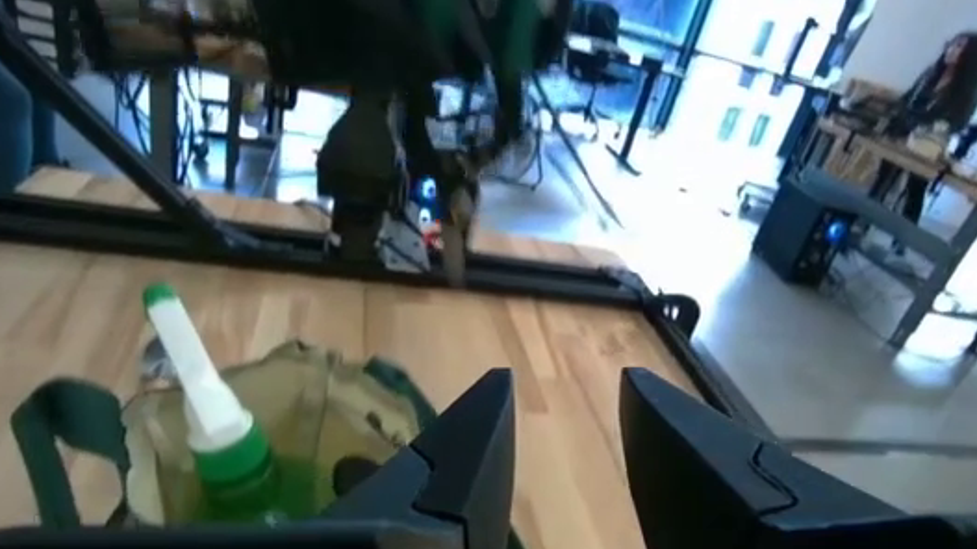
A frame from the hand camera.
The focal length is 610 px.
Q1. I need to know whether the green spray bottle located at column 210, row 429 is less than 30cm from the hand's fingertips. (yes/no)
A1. Yes.

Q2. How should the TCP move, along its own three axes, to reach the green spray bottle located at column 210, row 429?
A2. Left by 13.7cm, down by 8.0cm, forward by 11.4cm.

